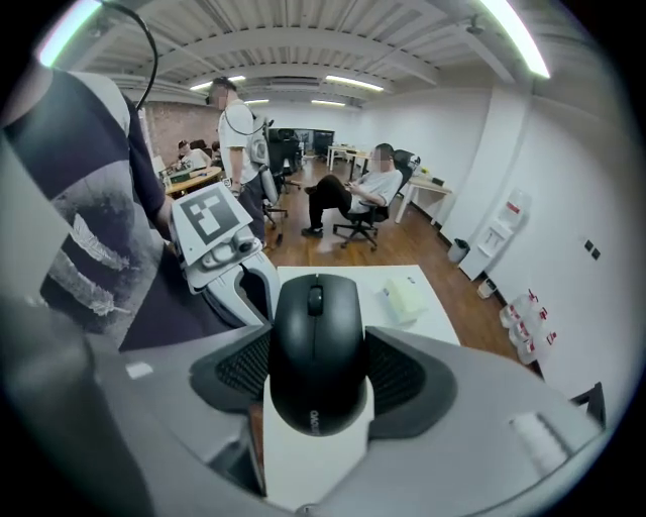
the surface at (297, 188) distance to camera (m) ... 3.4
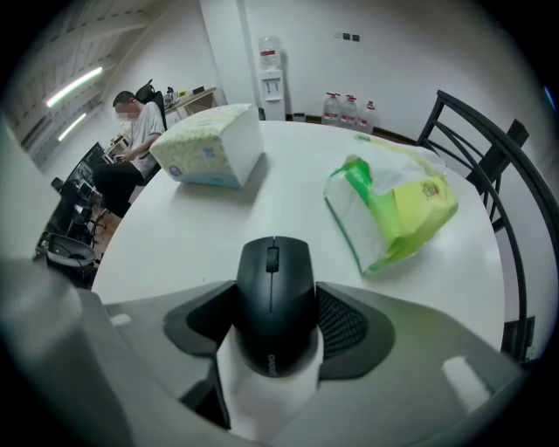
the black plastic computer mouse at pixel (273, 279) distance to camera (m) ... 0.1
